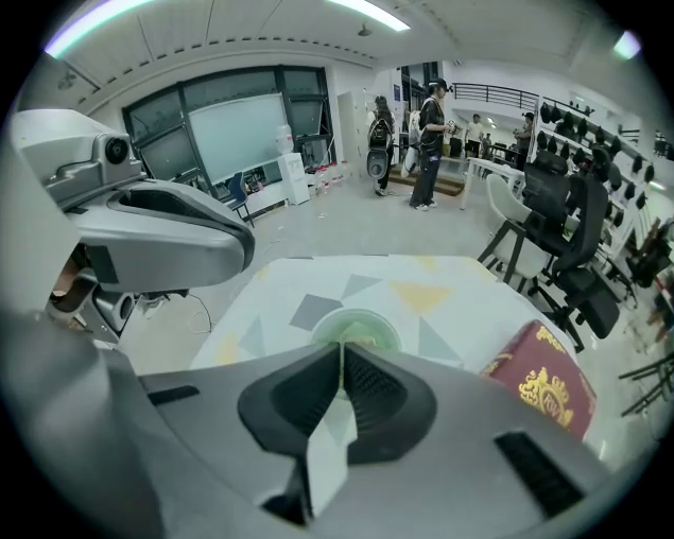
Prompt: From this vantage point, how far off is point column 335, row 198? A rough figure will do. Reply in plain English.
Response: Measured from the camera, point column 335, row 198 is 2.6 m away.

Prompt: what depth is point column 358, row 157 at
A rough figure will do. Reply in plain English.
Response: The range from the camera to point column 358, row 157 is 2.7 m.

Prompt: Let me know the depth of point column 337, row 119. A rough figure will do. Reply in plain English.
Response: The depth of point column 337, row 119 is 2.4 m.

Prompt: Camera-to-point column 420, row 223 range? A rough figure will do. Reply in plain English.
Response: Point column 420, row 223 lies at roughly 1.8 m from the camera.

